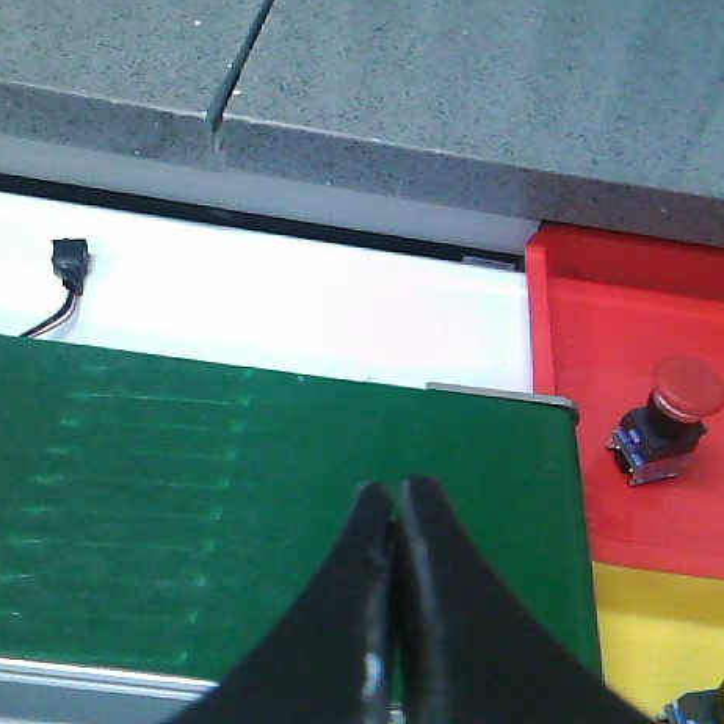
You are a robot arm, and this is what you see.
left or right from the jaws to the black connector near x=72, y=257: Left
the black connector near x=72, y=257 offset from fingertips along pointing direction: 37.8 centimetres
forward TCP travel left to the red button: 26.6 centimetres
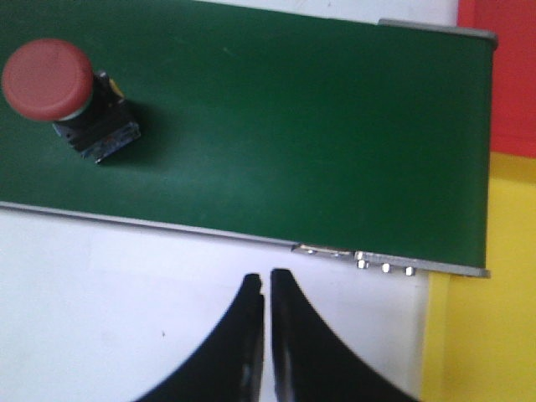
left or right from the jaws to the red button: Left
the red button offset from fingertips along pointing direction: 8.8 centimetres
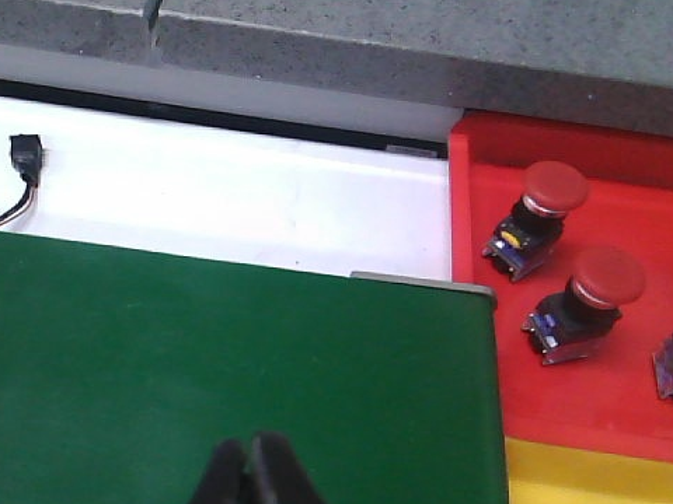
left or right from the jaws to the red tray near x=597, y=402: Right
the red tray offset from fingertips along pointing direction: 26.7 centimetres
